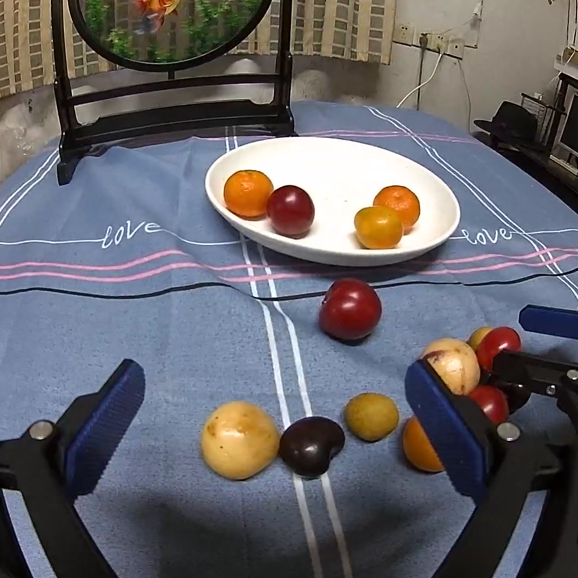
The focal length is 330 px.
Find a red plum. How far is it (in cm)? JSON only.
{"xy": [350, 310], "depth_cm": 19.2}
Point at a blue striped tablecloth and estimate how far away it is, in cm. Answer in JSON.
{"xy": [110, 313], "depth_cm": 21.3}
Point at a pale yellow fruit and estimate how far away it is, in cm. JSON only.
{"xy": [239, 440], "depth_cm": 12.7}
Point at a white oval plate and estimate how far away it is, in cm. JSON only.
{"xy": [437, 184], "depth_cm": 33.0}
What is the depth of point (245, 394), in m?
0.177
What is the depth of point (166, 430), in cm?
15.4
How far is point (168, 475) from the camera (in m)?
0.134
